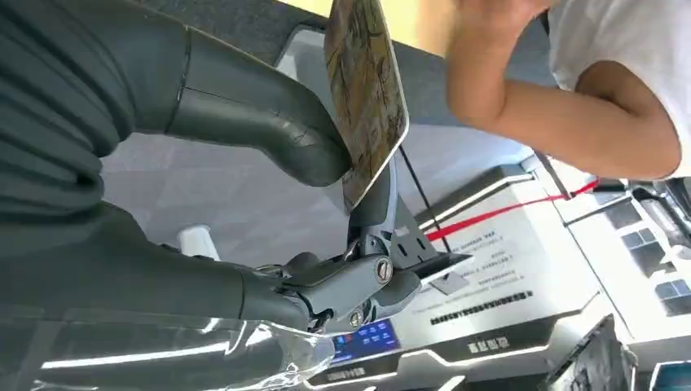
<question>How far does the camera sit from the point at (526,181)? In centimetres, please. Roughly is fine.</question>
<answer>564 centimetres.</answer>
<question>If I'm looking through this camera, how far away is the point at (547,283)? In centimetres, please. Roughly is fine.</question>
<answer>513 centimetres.</answer>
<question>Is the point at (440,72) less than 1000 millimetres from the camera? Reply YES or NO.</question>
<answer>NO.</answer>
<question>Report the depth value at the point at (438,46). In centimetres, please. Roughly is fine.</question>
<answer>48 centimetres.</answer>
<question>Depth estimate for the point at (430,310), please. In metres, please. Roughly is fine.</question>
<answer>6.45 metres.</answer>
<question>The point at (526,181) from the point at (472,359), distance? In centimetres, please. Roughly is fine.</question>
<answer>314 centimetres.</answer>
